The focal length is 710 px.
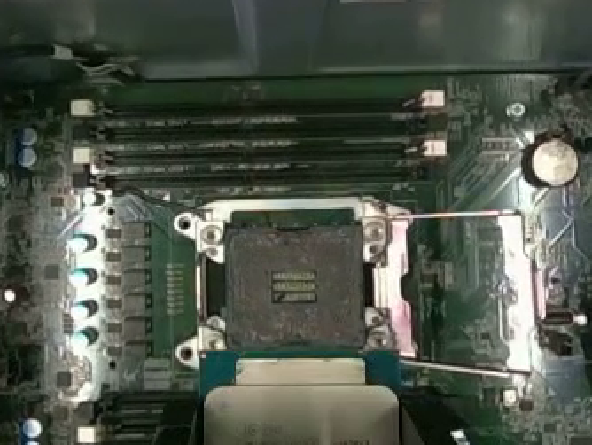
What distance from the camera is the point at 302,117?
0.307 m

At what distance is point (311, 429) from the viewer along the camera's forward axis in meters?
0.157

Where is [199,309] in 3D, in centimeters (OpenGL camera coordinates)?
(-4.1, -3.6, -30.3)

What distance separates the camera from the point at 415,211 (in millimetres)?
310

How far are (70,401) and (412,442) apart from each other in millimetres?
204

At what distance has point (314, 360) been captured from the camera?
0.524 feet

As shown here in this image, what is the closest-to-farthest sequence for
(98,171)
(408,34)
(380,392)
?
(380,392), (408,34), (98,171)

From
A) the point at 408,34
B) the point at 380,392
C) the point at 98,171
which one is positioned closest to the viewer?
the point at 380,392

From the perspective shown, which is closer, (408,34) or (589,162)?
(408,34)

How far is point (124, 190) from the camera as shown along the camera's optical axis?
304 millimetres

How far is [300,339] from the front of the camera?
0.999ft

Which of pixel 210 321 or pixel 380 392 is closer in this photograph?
pixel 380 392

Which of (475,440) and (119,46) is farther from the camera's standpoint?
(475,440)

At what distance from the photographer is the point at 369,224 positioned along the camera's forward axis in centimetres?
30.3

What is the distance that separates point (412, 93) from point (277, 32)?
0.089m

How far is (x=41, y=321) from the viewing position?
1.000 feet

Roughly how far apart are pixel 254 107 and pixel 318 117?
0.093 feet

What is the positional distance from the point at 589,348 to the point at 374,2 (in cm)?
18.9

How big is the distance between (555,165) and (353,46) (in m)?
0.107

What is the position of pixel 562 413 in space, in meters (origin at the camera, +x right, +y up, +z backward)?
(0.114, -0.081, -0.314)

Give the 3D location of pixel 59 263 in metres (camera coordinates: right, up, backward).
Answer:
(-0.103, -0.018, -0.304)

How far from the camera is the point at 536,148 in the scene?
30.7 cm

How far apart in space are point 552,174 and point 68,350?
22.1 cm
